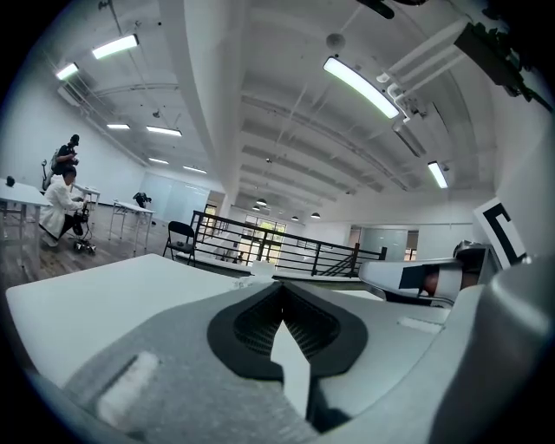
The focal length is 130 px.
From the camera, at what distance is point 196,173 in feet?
15.77

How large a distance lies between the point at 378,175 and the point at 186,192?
289.61 inches

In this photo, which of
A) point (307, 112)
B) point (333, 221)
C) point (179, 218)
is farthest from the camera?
point (333, 221)

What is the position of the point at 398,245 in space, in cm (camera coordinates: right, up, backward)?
(495.2, -115.0, -427.2)

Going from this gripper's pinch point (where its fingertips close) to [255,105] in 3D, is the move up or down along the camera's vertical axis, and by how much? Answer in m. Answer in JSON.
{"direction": "up", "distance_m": 2.265}

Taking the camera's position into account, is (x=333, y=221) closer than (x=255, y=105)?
No

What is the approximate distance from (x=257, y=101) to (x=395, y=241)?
666.8 centimetres

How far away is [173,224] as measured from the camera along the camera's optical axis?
1.59 meters

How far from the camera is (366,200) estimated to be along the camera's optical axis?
496.1 centimetres

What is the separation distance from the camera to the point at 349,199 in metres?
5.56

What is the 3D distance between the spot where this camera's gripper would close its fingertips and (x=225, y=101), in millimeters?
2478

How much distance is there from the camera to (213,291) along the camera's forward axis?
37.2 centimetres

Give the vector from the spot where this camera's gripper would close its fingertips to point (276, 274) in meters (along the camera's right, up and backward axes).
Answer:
(-0.072, -1.180, -2.623)

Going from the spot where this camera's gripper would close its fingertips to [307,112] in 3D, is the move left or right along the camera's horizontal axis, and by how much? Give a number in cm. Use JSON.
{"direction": "right", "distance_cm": 52.6}

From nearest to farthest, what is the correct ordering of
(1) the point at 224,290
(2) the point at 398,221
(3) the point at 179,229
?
(1) the point at 224,290 → (3) the point at 179,229 → (2) the point at 398,221

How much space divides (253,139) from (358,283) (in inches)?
213.39

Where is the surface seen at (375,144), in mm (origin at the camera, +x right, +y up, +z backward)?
(2327, 1780, -2481)

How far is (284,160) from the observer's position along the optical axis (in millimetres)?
4659

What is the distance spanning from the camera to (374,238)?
16.811 feet

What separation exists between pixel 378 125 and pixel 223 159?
3.46 metres

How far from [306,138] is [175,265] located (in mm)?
3808

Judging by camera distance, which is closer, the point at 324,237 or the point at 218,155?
the point at 218,155

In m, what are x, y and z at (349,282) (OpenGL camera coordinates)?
(1.986, -1.803, -3.206)

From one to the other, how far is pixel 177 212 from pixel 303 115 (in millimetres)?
5640

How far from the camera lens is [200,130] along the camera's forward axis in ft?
4.99

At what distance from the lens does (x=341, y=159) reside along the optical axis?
11.969 feet

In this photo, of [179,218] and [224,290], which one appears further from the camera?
[179,218]
